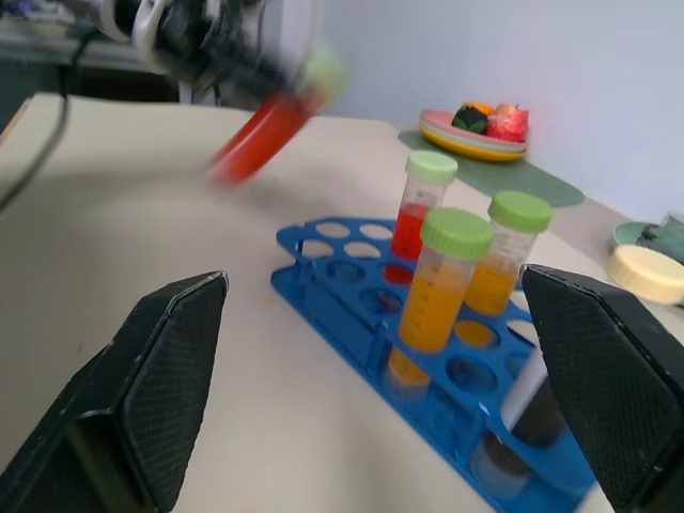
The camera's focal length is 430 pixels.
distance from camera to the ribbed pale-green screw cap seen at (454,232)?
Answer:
7.8 in
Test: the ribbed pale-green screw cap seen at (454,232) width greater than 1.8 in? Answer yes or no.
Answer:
No
